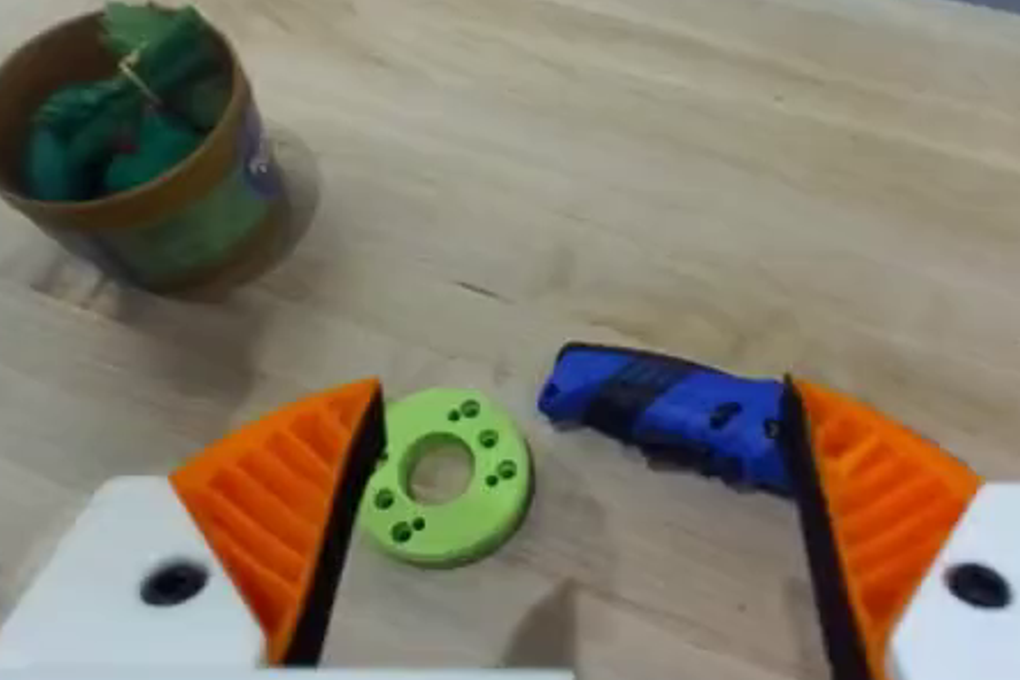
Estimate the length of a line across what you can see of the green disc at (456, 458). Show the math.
Physical span: about 8.2 cm
Edges: (426, 567), (475, 394)
Apparent span = sqrt((475 - 426)^2 + (567 - 394)^2) = 180 px
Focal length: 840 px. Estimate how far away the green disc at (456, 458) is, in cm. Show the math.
Distance = focal length * physical span / apparent span = 840 * 8.2 / 180 = 38.3 cm
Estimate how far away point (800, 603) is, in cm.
36.7
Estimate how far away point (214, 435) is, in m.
0.410
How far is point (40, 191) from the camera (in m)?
0.416
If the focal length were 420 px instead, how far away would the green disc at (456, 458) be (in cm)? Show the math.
Distance = focal length * physical span / apparent span = 420 * 8.2 / 180 = 19.1 cm
